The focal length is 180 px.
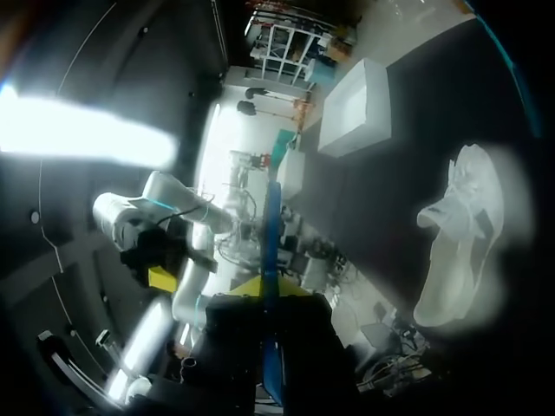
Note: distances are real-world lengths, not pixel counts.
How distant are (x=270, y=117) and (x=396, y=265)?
4.862 meters

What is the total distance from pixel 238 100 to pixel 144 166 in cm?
303.1

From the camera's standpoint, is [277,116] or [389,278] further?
[277,116]

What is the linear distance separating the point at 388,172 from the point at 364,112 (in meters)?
0.184

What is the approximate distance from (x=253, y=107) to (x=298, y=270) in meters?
4.102

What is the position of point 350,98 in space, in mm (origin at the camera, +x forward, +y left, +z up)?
(498, -269, 377)

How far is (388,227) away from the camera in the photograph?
402mm

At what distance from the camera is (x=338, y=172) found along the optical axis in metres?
0.753

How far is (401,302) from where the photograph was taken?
0.959 ft

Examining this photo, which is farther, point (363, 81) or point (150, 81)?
point (150, 81)

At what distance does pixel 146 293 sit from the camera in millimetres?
3177

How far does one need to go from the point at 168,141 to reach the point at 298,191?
374.6 centimetres

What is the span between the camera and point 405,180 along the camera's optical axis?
36.1cm

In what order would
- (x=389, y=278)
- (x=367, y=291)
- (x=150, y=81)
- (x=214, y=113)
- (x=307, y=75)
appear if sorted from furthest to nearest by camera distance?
(x=214, y=113)
(x=307, y=75)
(x=150, y=81)
(x=367, y=291)
(x=389, y=278)

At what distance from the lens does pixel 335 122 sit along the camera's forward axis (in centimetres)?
61.4

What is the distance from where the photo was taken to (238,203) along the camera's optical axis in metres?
1.657

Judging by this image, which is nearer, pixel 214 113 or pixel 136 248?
pixel 136 248

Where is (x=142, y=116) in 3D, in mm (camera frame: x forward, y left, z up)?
(2343, 2289, 1643)

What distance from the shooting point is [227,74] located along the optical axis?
13.700 ft

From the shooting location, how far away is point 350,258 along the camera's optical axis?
1.811 feet

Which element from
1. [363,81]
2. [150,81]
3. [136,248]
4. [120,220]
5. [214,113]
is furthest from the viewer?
[214,113]

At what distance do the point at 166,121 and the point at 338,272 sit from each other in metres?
4.253

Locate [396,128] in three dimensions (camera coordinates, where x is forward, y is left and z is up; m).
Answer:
(0.394, -0.354, 0.228)
